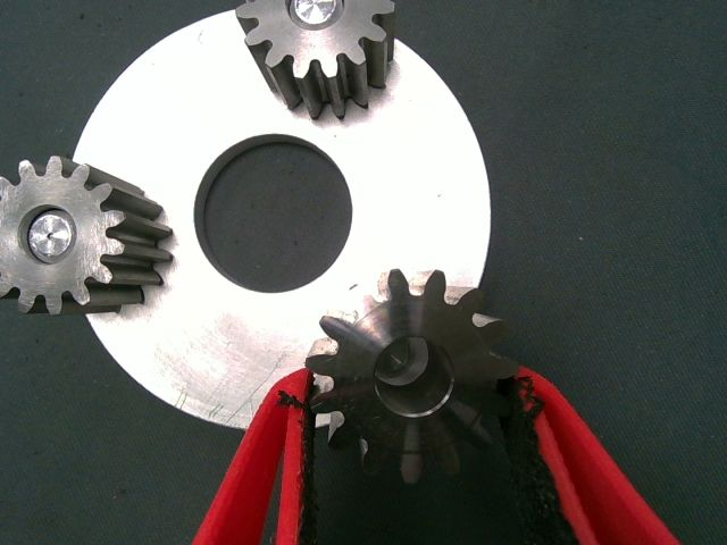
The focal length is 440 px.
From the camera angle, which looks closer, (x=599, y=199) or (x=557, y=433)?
(x=557, y=433)

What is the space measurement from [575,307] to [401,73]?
0.319 feet

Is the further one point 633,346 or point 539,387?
point 633,346

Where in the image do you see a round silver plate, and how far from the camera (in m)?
(419, 170), 0.142 m

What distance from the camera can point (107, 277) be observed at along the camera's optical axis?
0.376 ft

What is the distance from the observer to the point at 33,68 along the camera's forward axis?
0.15 metres

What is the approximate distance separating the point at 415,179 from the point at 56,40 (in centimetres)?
13.9

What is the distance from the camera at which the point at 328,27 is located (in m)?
0.12

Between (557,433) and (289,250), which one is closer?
(557,433)

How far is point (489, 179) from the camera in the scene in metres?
0.15

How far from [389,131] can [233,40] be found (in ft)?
0.20

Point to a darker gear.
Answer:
(408, 369)

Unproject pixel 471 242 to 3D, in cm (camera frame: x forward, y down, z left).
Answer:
(14.0, -0.8, -3.3)

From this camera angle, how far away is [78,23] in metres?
0.16

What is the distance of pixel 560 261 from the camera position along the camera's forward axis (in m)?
0.15

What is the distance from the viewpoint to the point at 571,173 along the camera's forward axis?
148mm

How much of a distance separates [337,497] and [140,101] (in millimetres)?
147

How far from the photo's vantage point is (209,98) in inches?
5.67

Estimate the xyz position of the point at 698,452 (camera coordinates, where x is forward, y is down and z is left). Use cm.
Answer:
(14.2, 6.1, -10.8)
